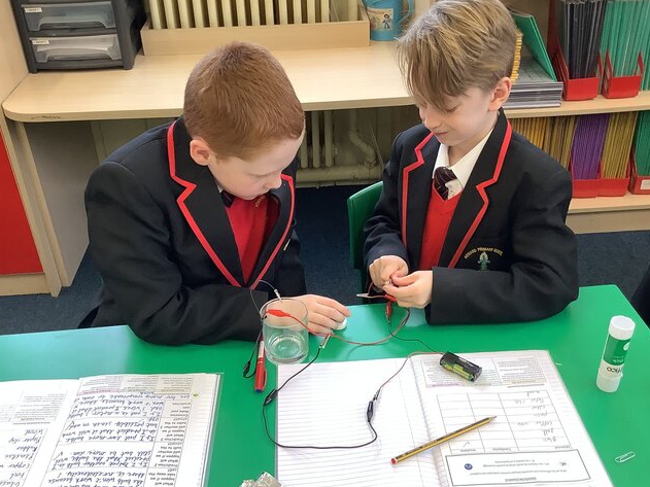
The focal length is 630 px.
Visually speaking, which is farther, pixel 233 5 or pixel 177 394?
pixel 233 5

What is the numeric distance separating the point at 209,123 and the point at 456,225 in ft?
1.81

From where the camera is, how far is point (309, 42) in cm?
242

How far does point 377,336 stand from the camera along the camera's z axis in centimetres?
112

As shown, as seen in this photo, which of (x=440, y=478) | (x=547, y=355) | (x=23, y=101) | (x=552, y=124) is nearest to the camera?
(x=440, y=478)

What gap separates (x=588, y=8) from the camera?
2.19 m

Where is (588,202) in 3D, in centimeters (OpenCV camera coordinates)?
(109, -17, 260)

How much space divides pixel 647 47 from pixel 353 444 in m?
2.09

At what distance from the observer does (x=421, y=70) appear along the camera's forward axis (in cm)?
114

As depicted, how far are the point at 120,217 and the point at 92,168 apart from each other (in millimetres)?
1839

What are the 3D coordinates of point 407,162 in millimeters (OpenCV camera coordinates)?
(180, -178, 1372)

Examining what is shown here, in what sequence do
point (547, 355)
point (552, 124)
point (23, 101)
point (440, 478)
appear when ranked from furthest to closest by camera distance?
point (552, 124)
point (23, 101)
point (547, 355)
point (440, 478)

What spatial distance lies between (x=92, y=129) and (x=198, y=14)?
0.80 meters

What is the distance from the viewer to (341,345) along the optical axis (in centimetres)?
110

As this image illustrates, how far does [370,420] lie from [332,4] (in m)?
2.08

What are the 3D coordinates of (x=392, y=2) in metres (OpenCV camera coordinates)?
(0.26, -0.93, 2.43)

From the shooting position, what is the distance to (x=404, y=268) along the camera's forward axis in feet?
4.13

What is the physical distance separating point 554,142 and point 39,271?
207 centimetres

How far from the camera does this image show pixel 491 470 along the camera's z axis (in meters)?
0.87

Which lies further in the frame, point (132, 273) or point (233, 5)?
point (233, 5)

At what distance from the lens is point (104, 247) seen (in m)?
1.14

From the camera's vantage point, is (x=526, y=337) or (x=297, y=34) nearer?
(x=526, y=337)

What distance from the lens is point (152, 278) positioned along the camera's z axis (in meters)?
1.14
